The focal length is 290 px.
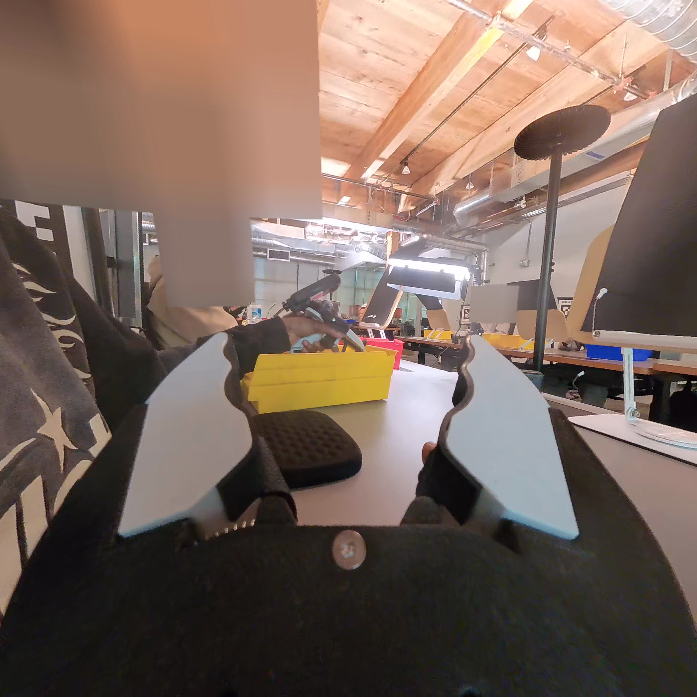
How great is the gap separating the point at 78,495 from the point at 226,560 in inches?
1.55

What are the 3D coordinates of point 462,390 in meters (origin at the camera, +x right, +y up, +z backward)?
(0.038, -0.014, -0.097)

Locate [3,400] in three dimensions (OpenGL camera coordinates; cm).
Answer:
(-21.0, -3.2, -17.8)

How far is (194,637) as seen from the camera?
0.041 m

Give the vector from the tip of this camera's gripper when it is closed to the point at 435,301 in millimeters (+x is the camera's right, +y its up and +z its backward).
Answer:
(920, 491, -2962)

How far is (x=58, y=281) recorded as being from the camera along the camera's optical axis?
26.9 cm

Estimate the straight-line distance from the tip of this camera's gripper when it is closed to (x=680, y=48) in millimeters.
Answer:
3230

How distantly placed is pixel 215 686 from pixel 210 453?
0.135 feet

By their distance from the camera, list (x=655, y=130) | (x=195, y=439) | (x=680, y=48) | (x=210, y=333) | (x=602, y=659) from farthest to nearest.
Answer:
(x=680, y=48) → (x=210, y=333) → (x=655, y=130) → (x=195, y=439) → (x=602, y=659)

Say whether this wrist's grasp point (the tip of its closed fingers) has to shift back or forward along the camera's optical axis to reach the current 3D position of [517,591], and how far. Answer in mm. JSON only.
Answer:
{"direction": "back", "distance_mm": 99}

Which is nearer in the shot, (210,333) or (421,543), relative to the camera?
(421,543)

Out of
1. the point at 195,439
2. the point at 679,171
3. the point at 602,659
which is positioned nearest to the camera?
the point at 602,659

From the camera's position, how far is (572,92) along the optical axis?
2780 mm

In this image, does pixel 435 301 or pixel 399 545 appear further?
pixel 435 301

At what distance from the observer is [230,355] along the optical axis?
11.4 centimetres

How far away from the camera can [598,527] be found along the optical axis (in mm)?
57

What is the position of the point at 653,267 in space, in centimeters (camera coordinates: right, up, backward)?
(50.0, 13.2, -47.9)

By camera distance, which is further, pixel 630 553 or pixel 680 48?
pixel 680 48

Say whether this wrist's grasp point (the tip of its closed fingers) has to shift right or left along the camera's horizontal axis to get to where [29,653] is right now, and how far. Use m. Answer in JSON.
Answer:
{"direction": "left", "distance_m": 0.045}

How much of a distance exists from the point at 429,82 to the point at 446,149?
1.600 meters

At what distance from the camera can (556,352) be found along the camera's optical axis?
6.406ft

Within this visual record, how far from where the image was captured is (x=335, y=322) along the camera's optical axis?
0.574 metres

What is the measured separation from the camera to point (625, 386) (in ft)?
1.721

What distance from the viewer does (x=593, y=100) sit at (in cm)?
321.6

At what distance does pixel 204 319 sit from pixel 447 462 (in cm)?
105.2

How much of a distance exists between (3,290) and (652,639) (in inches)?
13.63

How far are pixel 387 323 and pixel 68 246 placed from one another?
105.0 centimetres
